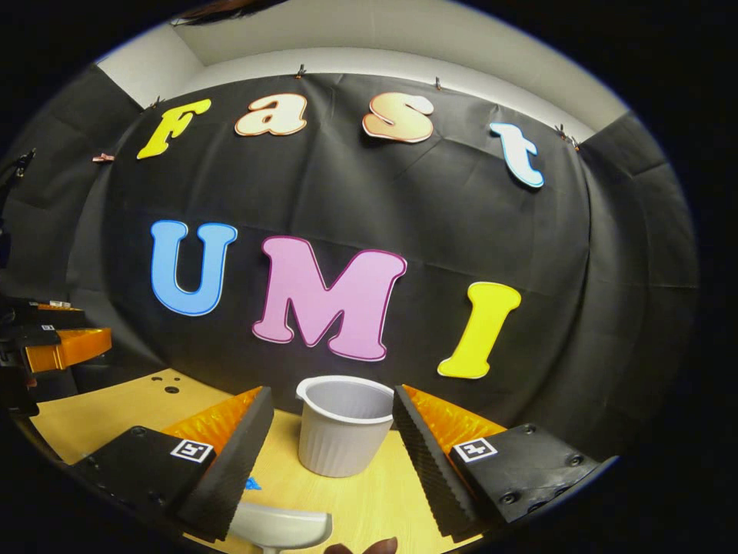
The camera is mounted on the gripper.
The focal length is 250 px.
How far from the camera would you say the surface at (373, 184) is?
57.2 cm
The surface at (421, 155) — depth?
56.5 cm
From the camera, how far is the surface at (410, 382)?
61.7 cm
